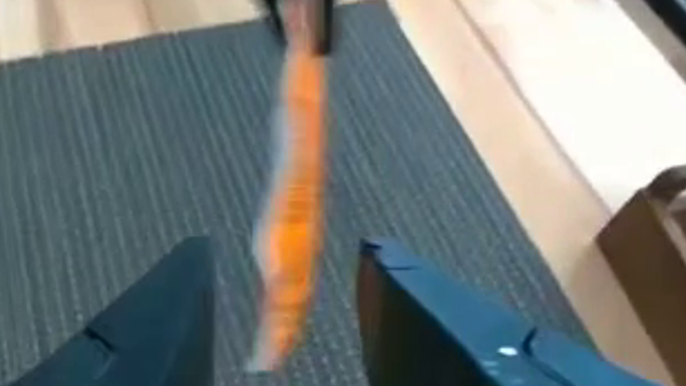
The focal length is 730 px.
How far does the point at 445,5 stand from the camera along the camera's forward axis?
51.9 cm

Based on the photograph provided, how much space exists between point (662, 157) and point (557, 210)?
0.287 feet

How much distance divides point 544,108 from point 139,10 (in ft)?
0.88

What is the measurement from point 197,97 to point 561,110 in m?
0.23

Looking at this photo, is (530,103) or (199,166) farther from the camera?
(530,103)

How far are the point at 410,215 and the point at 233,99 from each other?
0.12m

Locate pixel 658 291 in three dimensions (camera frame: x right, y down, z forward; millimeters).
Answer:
(153, 48, 388)

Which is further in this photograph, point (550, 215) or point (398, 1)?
point (398, 1)

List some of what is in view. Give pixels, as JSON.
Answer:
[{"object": "hanging packet", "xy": [284, 210]}]

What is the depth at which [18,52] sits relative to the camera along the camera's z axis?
0.43 meters

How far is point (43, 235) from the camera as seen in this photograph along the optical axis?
36.1 centimetres

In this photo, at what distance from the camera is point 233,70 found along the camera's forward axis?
450mm

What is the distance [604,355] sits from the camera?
0.39 metres

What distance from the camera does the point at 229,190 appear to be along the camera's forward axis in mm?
399

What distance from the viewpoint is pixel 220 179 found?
402mm

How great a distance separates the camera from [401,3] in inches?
20.20

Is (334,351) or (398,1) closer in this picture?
(334,351)

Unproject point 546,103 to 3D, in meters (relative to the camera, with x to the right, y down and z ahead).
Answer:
(0.126, -0.057, 0.480)
